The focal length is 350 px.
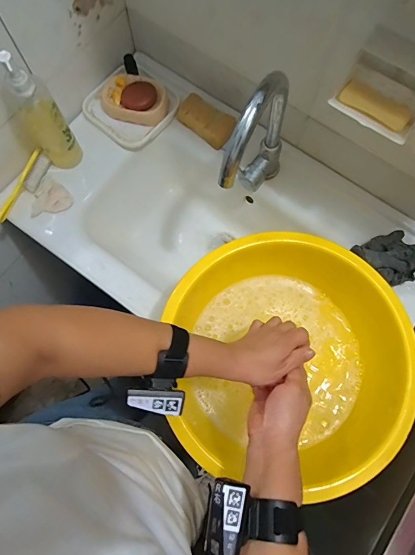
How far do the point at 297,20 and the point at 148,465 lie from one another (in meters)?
0.652

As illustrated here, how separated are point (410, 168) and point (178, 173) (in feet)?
1.540

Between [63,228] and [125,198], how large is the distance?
15.0 centimetres

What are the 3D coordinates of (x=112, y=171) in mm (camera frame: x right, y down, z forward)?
(-204, -227, 766)

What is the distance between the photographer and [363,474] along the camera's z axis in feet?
1.523

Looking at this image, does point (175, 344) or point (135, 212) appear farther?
point (135, 212)

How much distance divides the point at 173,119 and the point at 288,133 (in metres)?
0.247

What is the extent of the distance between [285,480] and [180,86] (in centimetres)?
88.8

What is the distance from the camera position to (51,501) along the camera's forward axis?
20.6 centimetres

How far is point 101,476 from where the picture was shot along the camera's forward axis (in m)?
0.265

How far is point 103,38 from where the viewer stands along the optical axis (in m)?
0.726

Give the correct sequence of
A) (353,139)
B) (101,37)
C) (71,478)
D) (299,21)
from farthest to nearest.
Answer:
1. (101,37)
2. (353,139)
3. (299,21)
4. (71,478)

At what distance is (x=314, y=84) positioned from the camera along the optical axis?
0.597 meters

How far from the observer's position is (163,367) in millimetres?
393

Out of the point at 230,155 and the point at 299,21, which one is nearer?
the point at 230,155

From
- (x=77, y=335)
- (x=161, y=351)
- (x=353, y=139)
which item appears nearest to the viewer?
(x=77, y=335)

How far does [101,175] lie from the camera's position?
0.758m

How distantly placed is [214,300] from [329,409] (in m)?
0.270

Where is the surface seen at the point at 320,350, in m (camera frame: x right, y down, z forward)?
(0.199, 0.128, 0.614)

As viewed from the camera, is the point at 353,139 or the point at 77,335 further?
the point at 353,139

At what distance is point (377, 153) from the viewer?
63.5 cm

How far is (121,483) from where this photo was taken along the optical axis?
0.934 ft

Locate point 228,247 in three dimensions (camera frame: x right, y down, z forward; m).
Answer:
(0.034, -0.047, 0.546)
